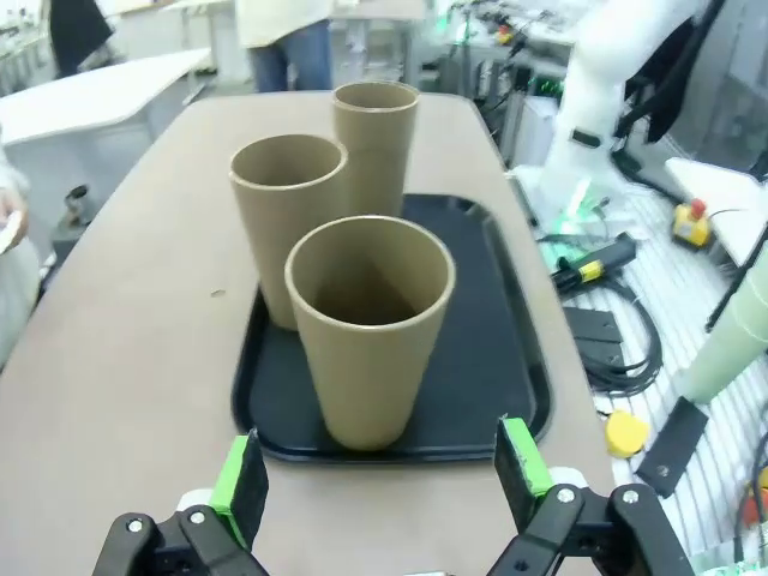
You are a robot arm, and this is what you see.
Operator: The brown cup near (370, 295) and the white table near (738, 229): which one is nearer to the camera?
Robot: The brown cup.
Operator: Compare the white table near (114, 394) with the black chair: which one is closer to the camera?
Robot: The white table.
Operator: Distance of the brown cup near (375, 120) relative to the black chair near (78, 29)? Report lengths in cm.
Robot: 383.6cm.
